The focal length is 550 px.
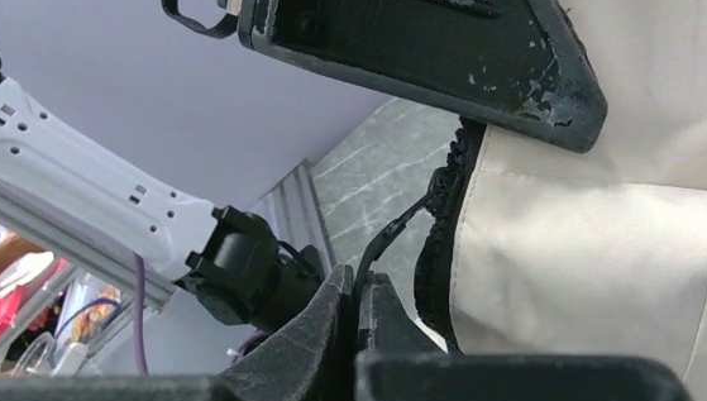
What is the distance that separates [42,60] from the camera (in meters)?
0.66

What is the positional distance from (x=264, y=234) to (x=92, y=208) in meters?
0.14

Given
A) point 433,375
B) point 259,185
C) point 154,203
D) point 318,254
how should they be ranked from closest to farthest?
point 433,375 < point 154,203 < point 318,254 < point 259,185

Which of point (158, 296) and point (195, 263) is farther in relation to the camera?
point (158, 296)

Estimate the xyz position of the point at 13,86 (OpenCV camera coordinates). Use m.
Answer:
(-0.248, -0.083, 0.416)

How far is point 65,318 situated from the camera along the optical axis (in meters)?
1.09

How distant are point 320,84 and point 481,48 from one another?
0.62m

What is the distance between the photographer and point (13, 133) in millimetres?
409

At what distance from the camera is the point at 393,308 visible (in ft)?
0.37

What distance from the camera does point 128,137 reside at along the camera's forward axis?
2.404ft

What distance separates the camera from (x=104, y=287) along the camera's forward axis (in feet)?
3.21

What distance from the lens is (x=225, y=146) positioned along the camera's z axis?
0.76 metres

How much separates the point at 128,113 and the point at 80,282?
614mm

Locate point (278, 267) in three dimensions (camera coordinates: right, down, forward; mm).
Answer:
(-70, 64, 523)

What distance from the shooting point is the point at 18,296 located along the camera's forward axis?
136.8 cm

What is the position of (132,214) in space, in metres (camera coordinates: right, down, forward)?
(-0.174, 0.011, 0.443)

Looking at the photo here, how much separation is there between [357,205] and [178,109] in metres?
0.27

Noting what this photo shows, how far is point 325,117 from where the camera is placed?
76.8 cm

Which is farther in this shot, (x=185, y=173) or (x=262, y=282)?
(x=185, y=173)

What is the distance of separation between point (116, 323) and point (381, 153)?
0.55m

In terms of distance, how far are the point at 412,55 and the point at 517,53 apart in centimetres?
2.5

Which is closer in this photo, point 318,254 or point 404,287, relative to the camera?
point 404,287

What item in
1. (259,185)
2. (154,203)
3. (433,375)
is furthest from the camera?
(259,185)
